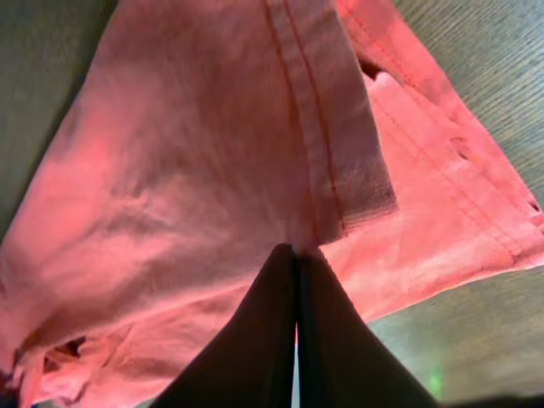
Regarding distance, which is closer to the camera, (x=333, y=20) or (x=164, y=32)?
(x=333, y=20)

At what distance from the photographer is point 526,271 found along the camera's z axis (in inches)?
7.76

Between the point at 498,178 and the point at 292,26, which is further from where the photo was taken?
the point at 498,178

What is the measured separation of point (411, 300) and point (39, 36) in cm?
25.1

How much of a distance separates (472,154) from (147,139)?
166mm

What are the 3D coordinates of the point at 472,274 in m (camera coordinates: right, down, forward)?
(0.114, 0.040, 0.201)

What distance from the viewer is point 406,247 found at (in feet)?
0.660

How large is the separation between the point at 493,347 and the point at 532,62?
0.646 feet

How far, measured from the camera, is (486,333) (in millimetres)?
237

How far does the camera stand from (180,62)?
0.563 ft

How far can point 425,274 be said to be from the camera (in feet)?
0.690

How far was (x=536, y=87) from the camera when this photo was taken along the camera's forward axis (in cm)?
14.0

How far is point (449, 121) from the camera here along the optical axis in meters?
0.156

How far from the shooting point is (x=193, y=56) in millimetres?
167

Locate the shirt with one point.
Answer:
(198, 149)

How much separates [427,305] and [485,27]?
169 millimetres

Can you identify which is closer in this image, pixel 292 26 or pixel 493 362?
pixel 292 26

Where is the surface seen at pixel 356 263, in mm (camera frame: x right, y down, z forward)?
(51, 36, 219)
